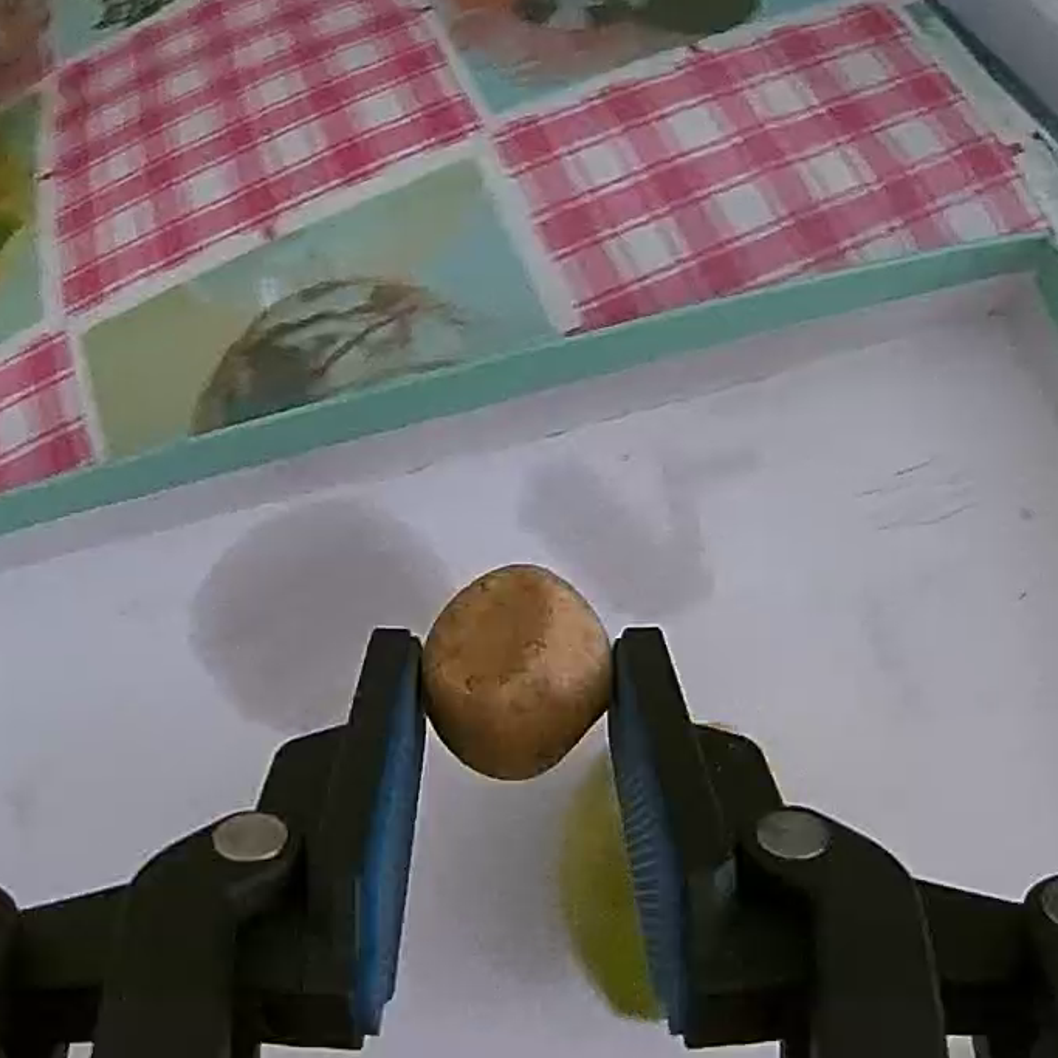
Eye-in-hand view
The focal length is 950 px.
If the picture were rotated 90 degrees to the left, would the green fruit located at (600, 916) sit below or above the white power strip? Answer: Below.
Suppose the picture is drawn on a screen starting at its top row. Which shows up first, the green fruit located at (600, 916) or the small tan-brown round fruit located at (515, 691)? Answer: The small tan-brown round fruit.
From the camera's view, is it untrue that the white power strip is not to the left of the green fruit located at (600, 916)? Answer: No.
